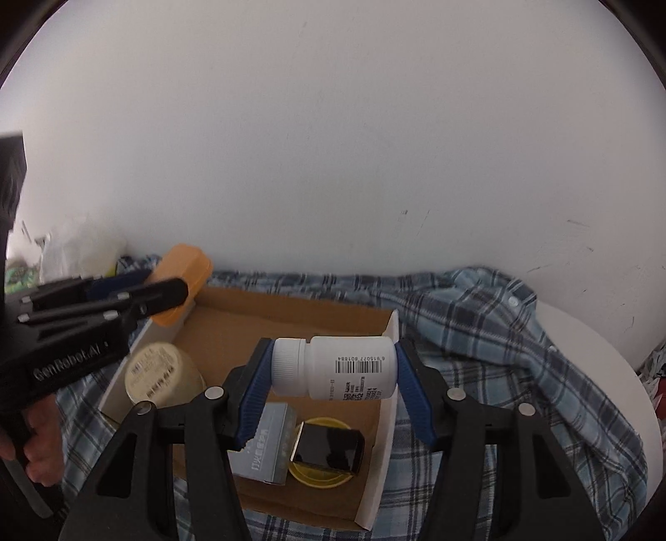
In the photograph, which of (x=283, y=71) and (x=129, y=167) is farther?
(x=129, y=167)

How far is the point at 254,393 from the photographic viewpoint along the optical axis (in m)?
0.080

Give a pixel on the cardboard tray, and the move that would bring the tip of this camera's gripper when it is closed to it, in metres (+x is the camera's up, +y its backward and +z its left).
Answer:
[291, 310], offset (0.004, -0.119, 0.041)

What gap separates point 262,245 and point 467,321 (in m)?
0.251

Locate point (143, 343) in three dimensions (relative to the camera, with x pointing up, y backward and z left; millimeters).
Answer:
(-66, -201, 190)

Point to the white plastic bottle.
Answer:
(333, 366)

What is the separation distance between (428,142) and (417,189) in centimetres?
5.2

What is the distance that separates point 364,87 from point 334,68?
34 mm

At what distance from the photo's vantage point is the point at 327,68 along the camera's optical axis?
17.6cm

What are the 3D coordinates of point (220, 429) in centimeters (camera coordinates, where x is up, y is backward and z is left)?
(-4.4, -6.1, 3.3)

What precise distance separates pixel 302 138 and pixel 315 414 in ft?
0.834

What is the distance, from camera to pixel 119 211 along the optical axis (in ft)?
0.975

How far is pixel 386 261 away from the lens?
0.308 meters

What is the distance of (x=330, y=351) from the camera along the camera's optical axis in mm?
109

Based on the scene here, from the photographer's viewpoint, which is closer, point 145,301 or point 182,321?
point 145,301

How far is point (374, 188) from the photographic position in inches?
9.93

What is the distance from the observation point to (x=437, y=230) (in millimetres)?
273

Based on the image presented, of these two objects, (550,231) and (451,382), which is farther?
(550,231)

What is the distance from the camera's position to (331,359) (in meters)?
0.106
